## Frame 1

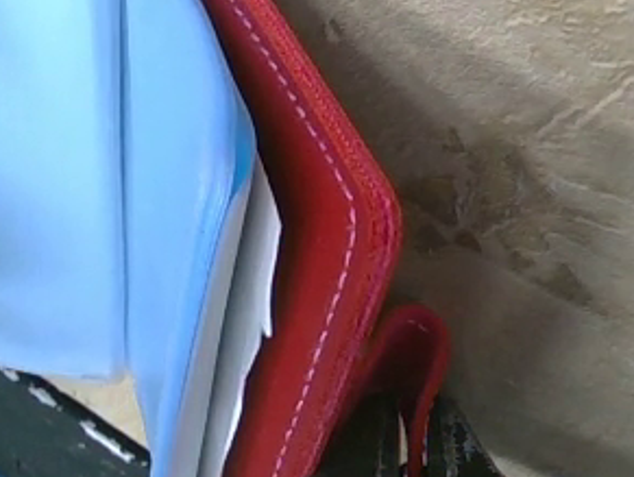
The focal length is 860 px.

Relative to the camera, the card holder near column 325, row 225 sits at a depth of 0.100m.
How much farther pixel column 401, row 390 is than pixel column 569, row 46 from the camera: 0.034m.
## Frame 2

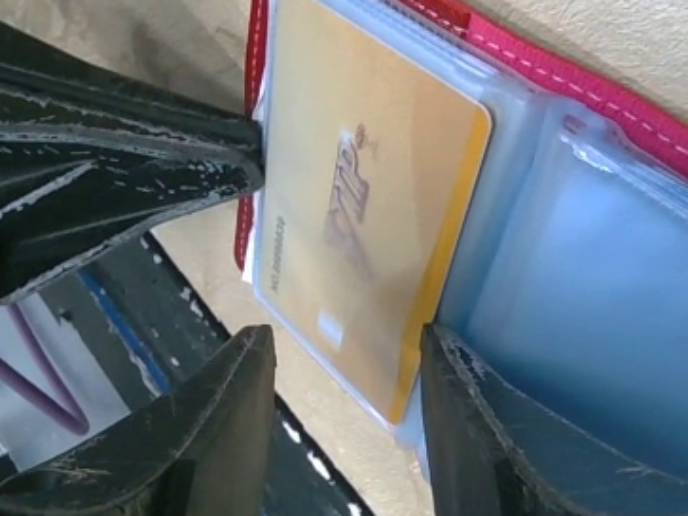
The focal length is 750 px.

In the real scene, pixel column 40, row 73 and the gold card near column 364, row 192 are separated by 0.072m, point to point.
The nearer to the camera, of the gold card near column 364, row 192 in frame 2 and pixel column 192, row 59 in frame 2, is the gold card near column 364, row 192 in frame 2.
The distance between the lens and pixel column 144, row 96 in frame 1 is 0.126m.
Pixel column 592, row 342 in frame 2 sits 0.117m from the camera.
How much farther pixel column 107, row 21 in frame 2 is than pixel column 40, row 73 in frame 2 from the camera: 0.072m.
